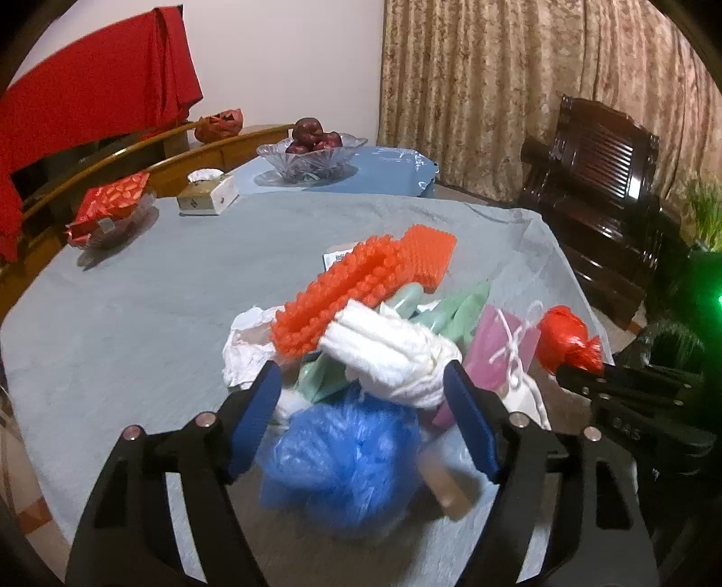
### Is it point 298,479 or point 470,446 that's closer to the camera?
Of point 298,479 and point 470,446, the camera is closer to point 470,446.

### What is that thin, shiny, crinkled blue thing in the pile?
It is a crumpled blue plastic bag.

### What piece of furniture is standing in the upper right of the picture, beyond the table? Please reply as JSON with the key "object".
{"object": "dark wooden chair"}

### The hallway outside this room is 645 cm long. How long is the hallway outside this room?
The hallway outside this room is 645 cm long.

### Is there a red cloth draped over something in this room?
Yes, a red cloth is draped at the upper left.

